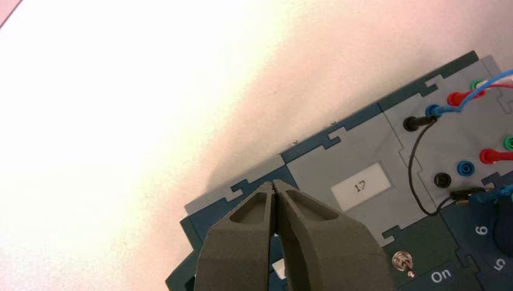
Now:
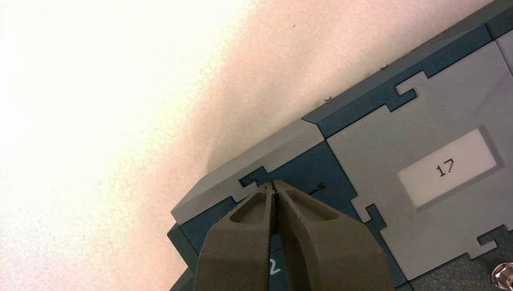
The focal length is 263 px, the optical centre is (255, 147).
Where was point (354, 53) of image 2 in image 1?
[316, 112]
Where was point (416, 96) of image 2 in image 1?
[340, 140]
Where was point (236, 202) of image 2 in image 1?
[229, 202]
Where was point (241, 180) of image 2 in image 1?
[232, 187]
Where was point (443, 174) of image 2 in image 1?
[359, 190]
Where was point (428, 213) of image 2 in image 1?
[351, 215]
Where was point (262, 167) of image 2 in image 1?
[245, 179]
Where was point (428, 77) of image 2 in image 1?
[346, 130]
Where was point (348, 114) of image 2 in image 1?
[300, 149]
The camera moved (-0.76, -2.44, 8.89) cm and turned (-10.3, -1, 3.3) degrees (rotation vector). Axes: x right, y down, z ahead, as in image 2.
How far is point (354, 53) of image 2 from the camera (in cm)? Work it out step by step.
Match in image 1: (316, 112)
Lens distortion: small
Corrected for the turn = (316, 112) rotated by (10.3, 1, -3.3) degrees = (320, 58)
Shift in x = 320 - 354 = -34 px
Pixels from centre = 320 - 255 = 65 px
Depth = (focal length * move right - pixels from centre * move ahead) / shift = (263 * (-0.76) - 65 * 8.89) / (-34) = (-199.88 - 577.85) / (-34) = -777.73 / (-34) = 22.9 cm
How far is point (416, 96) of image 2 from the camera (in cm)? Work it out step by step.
Match in image 1: (340, 140)
Lens distortion: small
Corrected for the turn = (340, 140) rotated by (10.3, 1, -3.3) degrees = (345, 87)
Shift in x = 345 - 416 = -71 px
Pixels from centre = 345 - 255 = 90 px
Depth = (focal length * move right - pixels from centre * move ahead) / shift = (263 * (-0.76) - 90 * 8.89) / (-71) = (-199.88 - 800.1) / (-71) = -999.98 / (-71) = 14.1 cm
